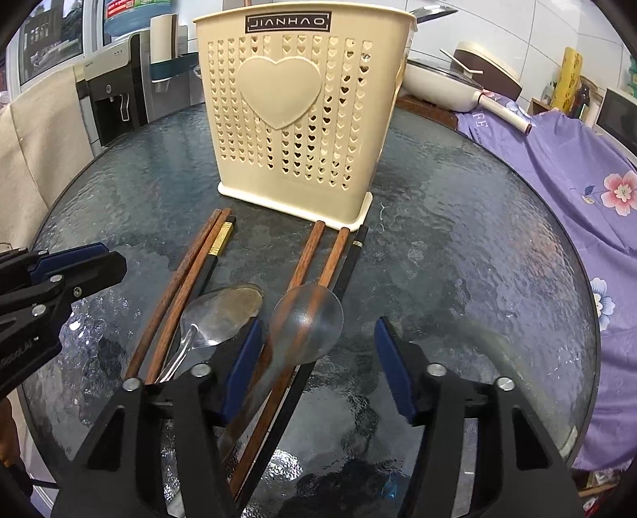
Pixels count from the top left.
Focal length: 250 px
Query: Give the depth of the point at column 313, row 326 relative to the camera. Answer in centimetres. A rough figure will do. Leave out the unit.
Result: 11
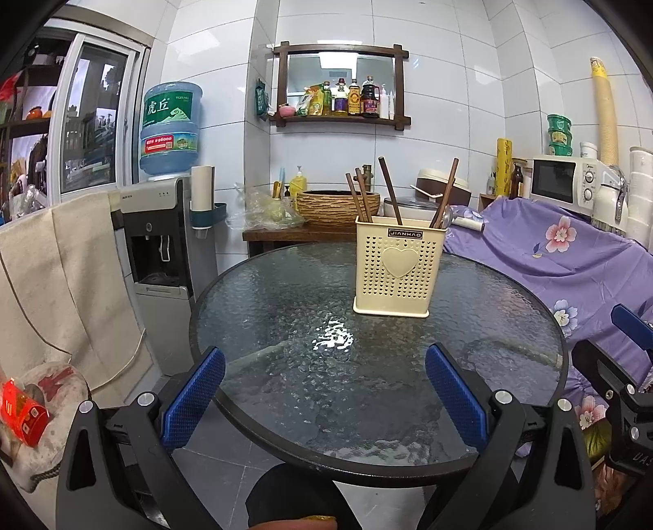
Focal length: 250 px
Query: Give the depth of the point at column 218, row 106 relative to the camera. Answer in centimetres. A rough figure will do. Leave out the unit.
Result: 84
